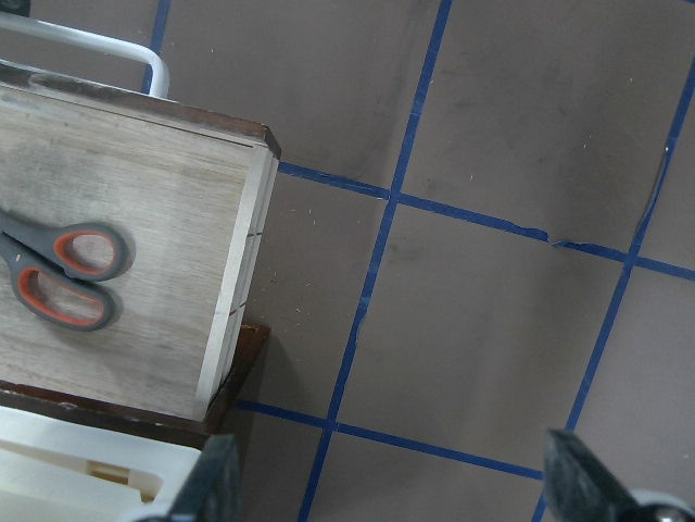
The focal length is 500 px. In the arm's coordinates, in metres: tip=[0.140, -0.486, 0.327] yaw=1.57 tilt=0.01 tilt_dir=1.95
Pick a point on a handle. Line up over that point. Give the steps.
Handle: pixel (88, 309)
Going straight down, the gripper lands at: (360, 288)
Offset right in the picture ≈ -0.198 m
Offset up in the picture ≈ 0.009 m (as if seen from straight overhead; perspective puts the point's pixel below the landing spot)
Picture right, in the arm's axes = (cos(yaw), sin(yaw)) = (cos(1.57), sin(1.57)) = (0.001, 1.000)
Picture up, in the arm's axes = (-sin(yaw), cos(yaw)) = (-1.000, 0.001)
Move = offset right × picture right + offset up × picture up = -0.198 × (0.001, 1.000) + 0.009 × (-1.000, 0.001) = (-0.009, -0.198) m
New position = tip + move = (0.140, -0.486) + (-0.009, -0.198) = (0.131, -0.684) m
Length of the move = √((-0.009)² + (-0.198)²) = 0.198 m
Already lined up (within 0.02 m)? 0.198 ≥ 0.02, so no
